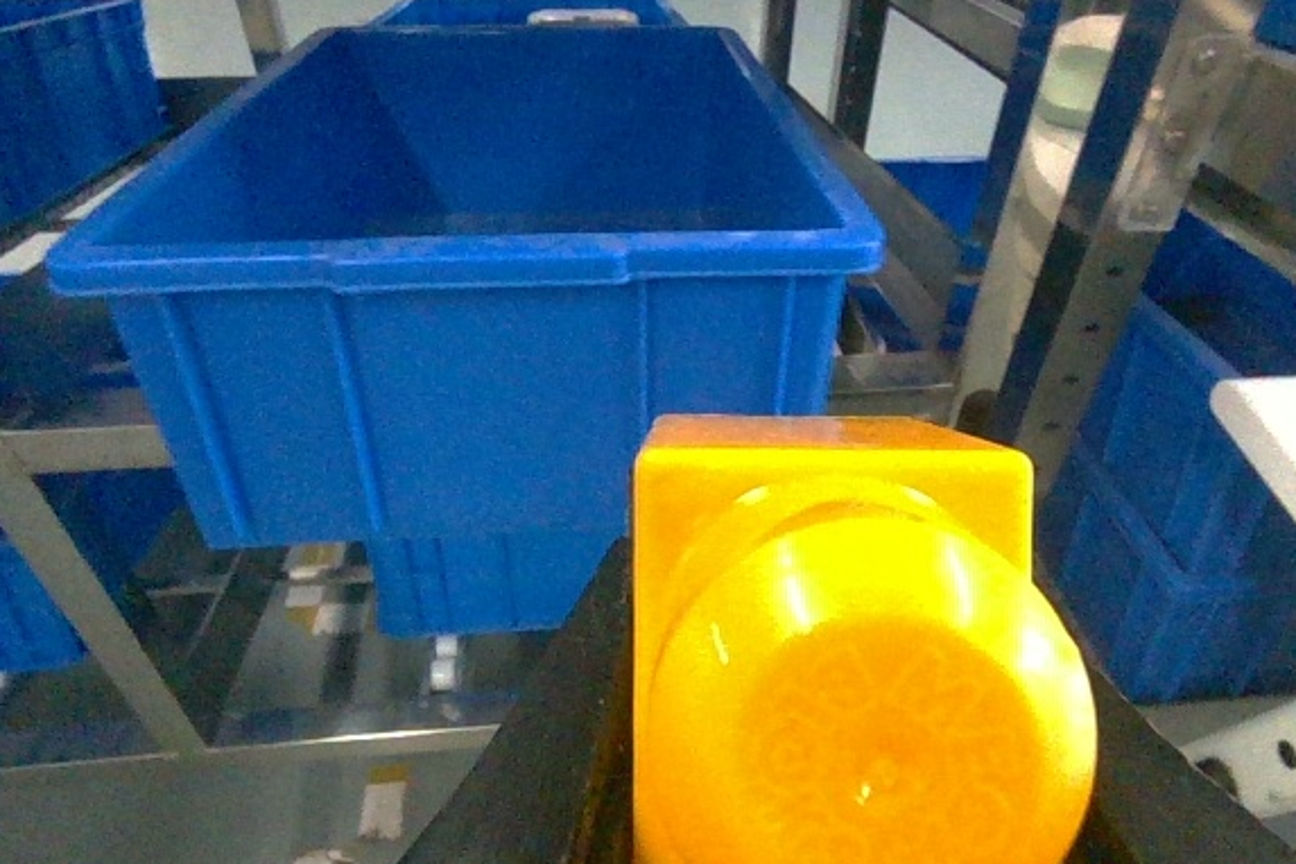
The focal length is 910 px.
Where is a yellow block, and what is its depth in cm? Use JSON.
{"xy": [867, 713], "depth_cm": 6.2}
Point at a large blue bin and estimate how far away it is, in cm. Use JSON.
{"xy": [57, 80], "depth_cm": 91.7}
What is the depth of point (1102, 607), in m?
0.826
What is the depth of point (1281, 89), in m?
0.497
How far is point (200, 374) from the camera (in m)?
0.395
